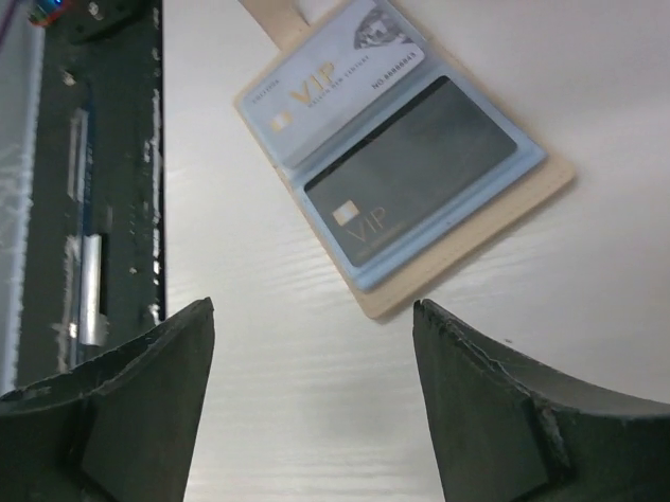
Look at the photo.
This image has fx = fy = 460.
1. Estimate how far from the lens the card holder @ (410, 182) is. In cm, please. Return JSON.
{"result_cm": 20.9}
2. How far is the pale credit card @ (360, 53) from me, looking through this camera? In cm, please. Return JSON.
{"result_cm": 23.2}
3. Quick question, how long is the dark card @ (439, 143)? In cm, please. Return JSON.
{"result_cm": 8.6}
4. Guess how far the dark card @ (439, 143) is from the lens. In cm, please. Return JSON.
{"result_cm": 20.7}
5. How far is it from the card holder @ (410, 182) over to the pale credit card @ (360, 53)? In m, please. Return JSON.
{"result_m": 0.076}
